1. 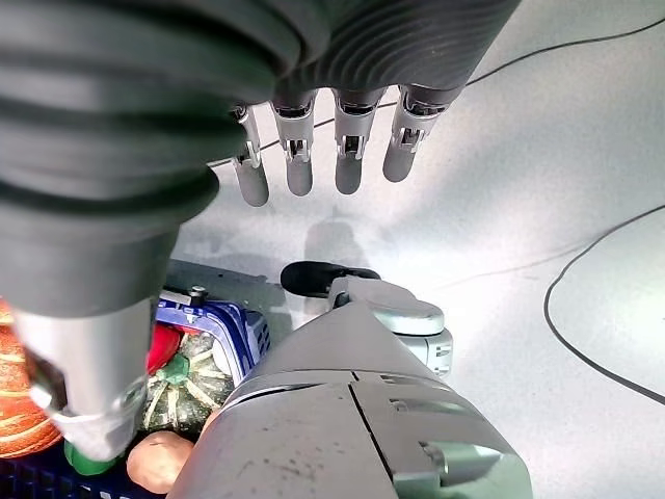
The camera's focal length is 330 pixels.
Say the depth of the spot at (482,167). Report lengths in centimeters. 61.3 centimeters
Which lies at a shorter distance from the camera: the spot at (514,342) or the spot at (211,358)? the spot at (211,358)
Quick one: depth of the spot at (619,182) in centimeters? 58.4 centimeters
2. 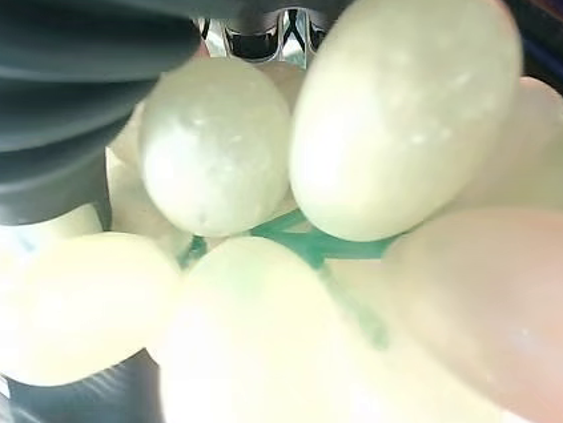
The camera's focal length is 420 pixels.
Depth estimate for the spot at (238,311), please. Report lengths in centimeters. 6.8 centimeters
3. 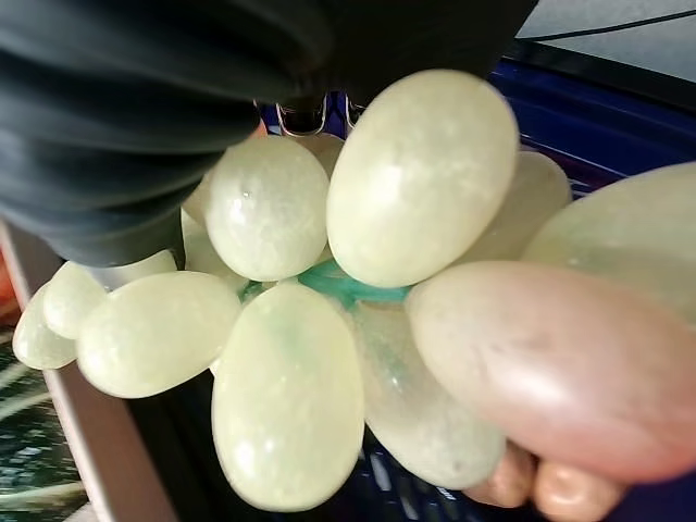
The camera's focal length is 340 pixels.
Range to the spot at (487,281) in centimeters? 6.6 centimeters
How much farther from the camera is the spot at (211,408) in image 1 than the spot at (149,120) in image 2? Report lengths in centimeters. 39.9 centimeters
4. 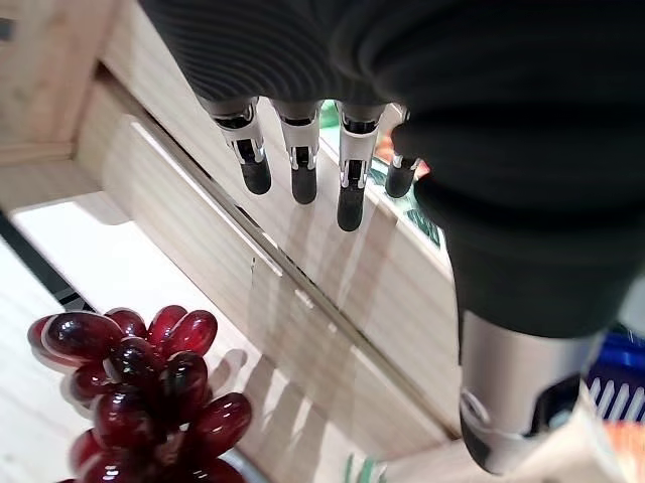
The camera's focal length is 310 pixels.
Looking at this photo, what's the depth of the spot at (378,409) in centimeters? 22.6 centimeters
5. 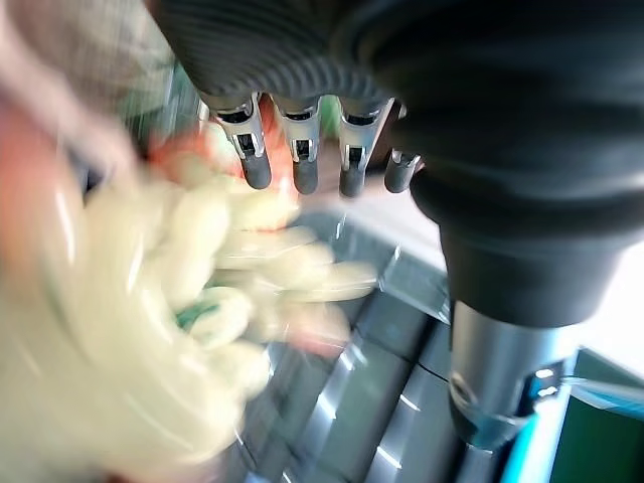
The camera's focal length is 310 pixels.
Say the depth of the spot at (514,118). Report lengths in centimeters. 3.8 centimeters
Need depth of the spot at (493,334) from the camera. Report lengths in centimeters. 6.0 centimeters
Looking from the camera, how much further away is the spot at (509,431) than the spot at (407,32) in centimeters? 3.5 centimeters
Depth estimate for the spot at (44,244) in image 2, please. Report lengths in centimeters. 7.2 centimeters
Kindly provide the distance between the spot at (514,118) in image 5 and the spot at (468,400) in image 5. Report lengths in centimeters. 6.2 centimeters
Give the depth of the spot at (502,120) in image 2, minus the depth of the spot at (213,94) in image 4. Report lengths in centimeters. -2.8 centimeters
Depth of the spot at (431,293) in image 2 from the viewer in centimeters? 6.3 centimeters
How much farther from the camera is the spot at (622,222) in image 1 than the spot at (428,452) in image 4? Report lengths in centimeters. 36.9 centimeters
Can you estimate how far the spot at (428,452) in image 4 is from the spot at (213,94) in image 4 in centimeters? 23.9 centimeters
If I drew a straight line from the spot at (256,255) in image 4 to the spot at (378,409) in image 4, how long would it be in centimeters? 13.9 centimeters
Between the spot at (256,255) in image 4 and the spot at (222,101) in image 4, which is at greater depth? the spot at (256,255) in image 4
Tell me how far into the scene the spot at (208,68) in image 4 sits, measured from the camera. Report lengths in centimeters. 7.3 centimeters
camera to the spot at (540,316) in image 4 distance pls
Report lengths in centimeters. 5.4 centimeters
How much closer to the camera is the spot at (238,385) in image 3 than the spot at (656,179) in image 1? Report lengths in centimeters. 49.6 centimeters
